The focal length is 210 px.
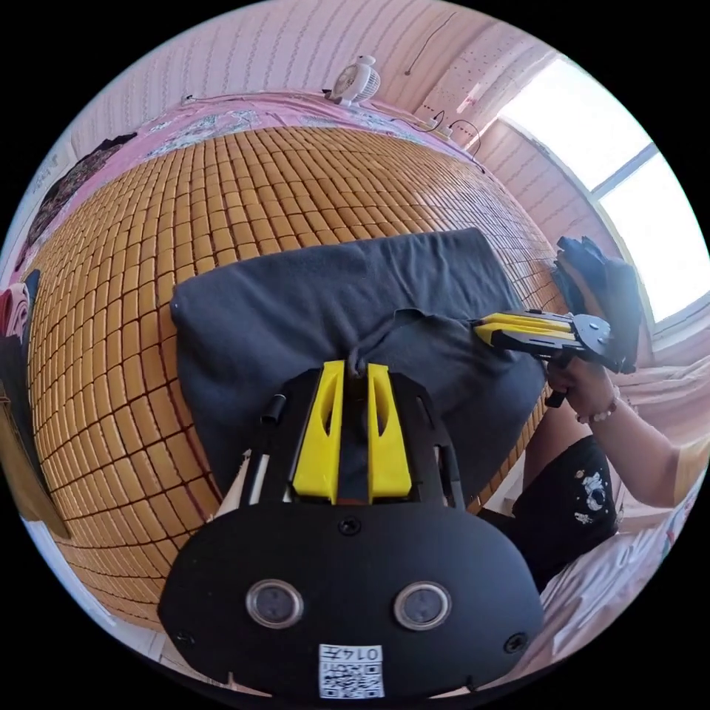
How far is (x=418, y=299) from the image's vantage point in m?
0.228

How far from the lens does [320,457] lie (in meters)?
0.070

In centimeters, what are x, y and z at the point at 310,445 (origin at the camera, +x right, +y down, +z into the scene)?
(-1.8, 3.1, 7.4)

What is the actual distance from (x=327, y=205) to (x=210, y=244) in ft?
0.530

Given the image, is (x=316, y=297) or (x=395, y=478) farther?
(x=316, y=297)

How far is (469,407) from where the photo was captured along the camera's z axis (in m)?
0.212

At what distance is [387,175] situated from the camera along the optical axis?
311 millimetres

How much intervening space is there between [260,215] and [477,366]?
0.323 meters

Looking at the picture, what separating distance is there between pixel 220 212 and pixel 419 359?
0.983ft

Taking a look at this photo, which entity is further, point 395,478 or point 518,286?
point 518,286

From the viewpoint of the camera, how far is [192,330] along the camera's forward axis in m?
0.133

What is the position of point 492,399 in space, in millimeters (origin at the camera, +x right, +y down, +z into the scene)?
(169, 46, 226)

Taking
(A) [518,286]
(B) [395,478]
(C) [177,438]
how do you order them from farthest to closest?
(A) [518,286], (C) [177,438], (B) [395,478]

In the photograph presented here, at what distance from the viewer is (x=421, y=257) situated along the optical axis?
246 millimetres

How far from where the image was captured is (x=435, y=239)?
25.9 centimetres

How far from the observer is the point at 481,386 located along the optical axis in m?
0.224

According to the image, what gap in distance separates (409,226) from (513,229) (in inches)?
19.98

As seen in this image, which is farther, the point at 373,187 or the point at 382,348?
the point at 373,187

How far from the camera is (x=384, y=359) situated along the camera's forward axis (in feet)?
0.638

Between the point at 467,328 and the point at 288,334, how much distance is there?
0.204m

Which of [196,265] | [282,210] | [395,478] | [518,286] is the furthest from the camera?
[518,286]

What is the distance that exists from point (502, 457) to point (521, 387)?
0.358 feet

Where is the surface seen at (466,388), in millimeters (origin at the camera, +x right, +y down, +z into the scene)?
(122, 29, 214)
